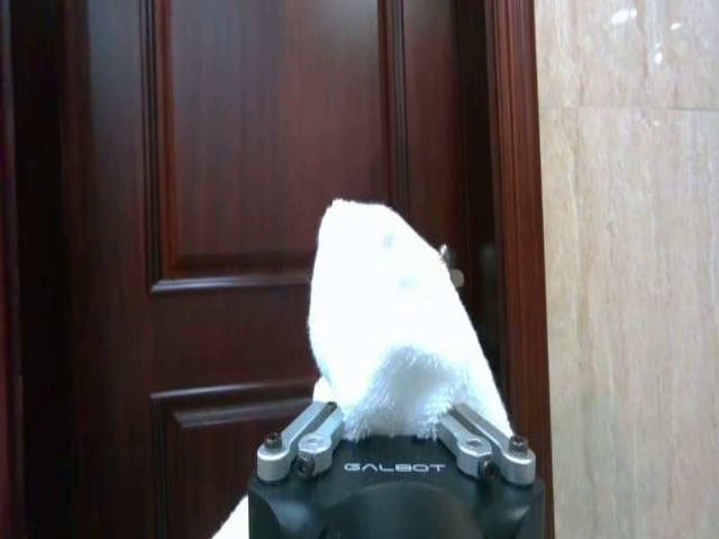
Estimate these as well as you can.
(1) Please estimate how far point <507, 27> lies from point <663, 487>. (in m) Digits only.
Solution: 0.656
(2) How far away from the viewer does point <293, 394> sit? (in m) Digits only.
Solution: 0.639
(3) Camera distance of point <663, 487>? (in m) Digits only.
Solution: 0.639
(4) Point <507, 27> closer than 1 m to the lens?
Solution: yes
